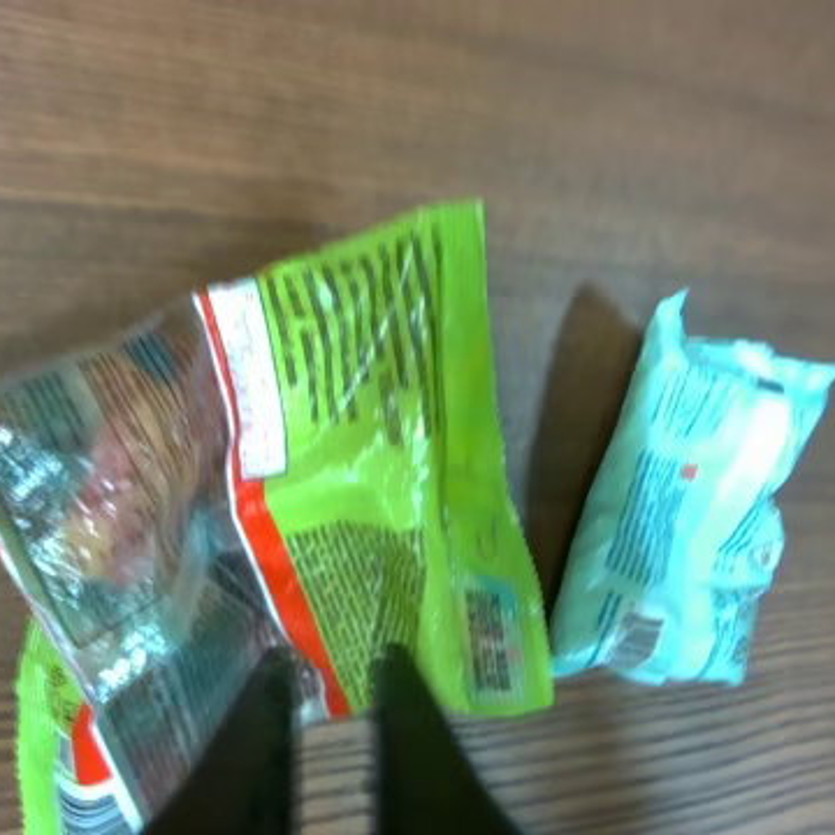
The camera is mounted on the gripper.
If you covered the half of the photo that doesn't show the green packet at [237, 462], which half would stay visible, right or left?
left
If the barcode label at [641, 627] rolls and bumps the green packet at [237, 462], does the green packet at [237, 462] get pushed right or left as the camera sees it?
left
